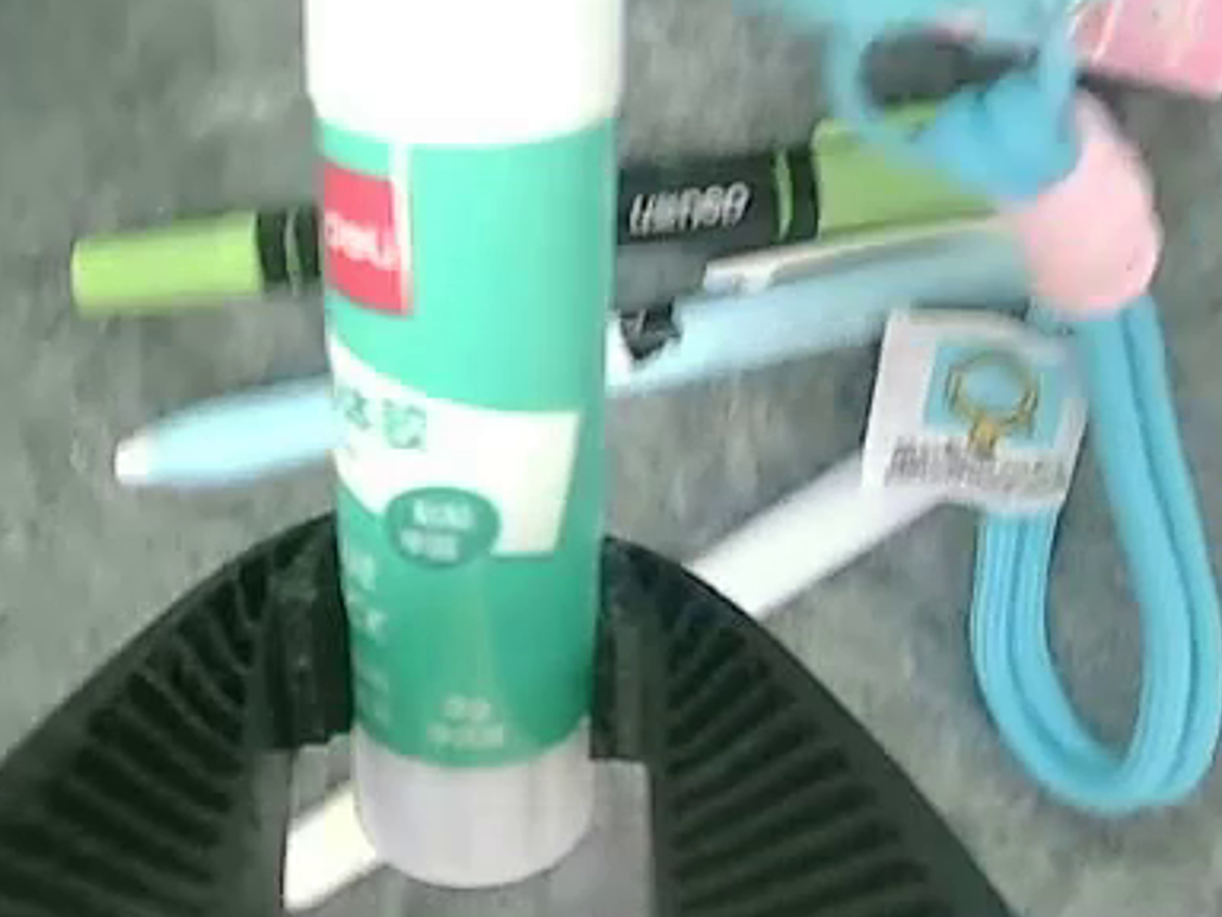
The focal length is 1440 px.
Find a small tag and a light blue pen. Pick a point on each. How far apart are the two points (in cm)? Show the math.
Small tag: at (975, 418), depth ~ 21.5 cm
Light blue pen: at (249, 431), depth ~ 21.0 cm
Difference across the image ~ 10.7 cm
Depth difference = 21.5 - 21.0 = 0.5 cm
Straight-line distance = sqrt(difference across the image**2 + depth difference**2) = sqrt(10.7**2 + 0.5**2) = 10.7 cm
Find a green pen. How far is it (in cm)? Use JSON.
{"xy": [179, 265], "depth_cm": 19.9}
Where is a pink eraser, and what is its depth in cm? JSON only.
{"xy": [1179, 11], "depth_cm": 18.9}
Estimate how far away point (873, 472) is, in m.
0.216
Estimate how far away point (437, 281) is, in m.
0.101
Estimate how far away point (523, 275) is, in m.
0.102
